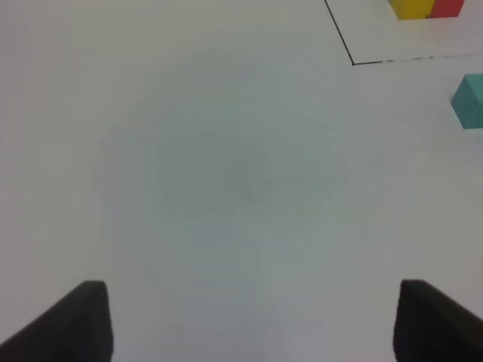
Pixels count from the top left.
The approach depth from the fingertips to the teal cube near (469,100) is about 35.4 centimeters.
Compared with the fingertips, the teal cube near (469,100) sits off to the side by 22.2 centimeters to the right.
